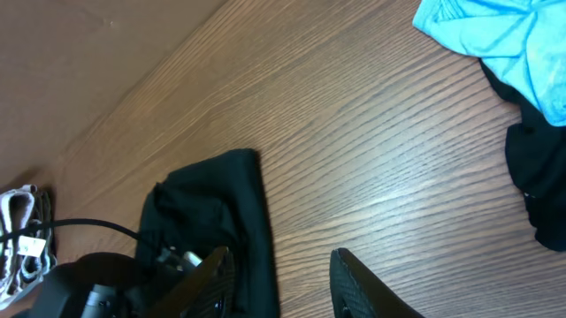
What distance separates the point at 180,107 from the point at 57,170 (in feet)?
1.44

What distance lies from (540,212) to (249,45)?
38.7 centimetres

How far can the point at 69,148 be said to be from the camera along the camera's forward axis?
0.67 meters

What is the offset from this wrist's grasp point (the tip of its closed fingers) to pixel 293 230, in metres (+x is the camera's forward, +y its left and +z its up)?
(0.269, -0.016, -0.058)

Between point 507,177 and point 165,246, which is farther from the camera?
point 165,246

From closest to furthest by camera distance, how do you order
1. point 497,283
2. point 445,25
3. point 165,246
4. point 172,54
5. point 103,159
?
point 497,283, point 445,25, point 165,246, point 172,54, point 103,159

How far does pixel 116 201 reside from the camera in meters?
0.56

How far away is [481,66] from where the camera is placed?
0.912 ft

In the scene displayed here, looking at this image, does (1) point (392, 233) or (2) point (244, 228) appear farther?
(2) point (244, 228)

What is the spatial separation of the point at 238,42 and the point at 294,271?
340 millimetres

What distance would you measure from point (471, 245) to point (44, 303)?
0.37 meters

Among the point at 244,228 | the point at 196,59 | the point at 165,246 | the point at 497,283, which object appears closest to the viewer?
the point at 497,283

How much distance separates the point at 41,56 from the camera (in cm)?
42.5

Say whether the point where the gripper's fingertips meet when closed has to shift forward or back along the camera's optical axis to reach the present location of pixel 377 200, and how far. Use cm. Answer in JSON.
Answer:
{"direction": "forward", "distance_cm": 22.2}

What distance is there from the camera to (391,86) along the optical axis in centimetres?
32.1

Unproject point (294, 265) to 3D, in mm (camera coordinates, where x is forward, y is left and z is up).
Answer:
(359, -17, -135)

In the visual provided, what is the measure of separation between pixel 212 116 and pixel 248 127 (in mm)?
75

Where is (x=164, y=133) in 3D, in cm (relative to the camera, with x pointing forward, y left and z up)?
(50.5, 20.5, 4.2)

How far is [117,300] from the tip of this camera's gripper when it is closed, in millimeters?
207

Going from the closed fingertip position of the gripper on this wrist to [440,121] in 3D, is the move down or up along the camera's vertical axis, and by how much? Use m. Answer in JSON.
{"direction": "up", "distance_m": 0.072}

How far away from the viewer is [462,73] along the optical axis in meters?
0.29

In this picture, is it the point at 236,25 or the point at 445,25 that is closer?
the point at 445,25

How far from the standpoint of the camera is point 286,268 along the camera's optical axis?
14.33 inches

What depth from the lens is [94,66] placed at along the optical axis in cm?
48.1

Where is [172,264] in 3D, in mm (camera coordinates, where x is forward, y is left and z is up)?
(332, 126, -124)

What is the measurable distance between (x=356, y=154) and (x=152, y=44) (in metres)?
0.39

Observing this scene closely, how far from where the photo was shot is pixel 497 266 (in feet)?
0.85
